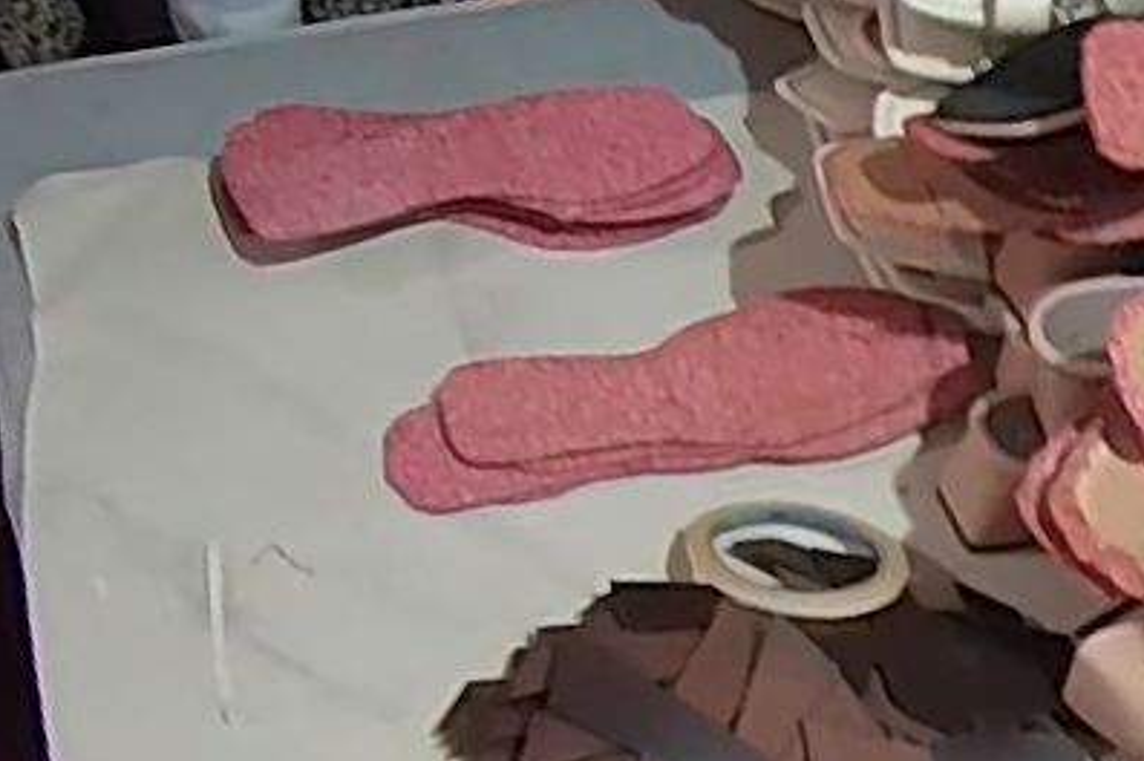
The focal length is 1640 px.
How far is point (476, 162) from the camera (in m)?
0.850
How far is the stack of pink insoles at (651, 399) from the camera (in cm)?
79.9
